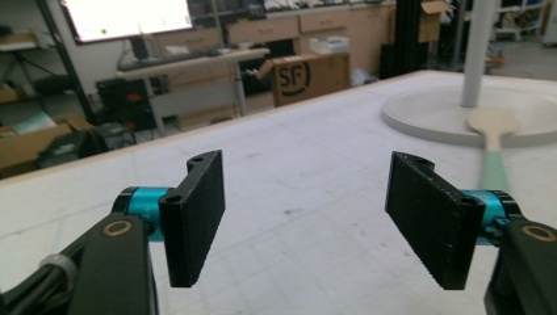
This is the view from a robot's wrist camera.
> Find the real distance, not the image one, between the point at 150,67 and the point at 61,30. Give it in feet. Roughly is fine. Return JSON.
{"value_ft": 5}
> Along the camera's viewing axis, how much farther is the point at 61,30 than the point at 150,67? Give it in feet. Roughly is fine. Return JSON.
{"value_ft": 3}
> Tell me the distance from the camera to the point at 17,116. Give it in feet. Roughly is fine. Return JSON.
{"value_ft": 8}
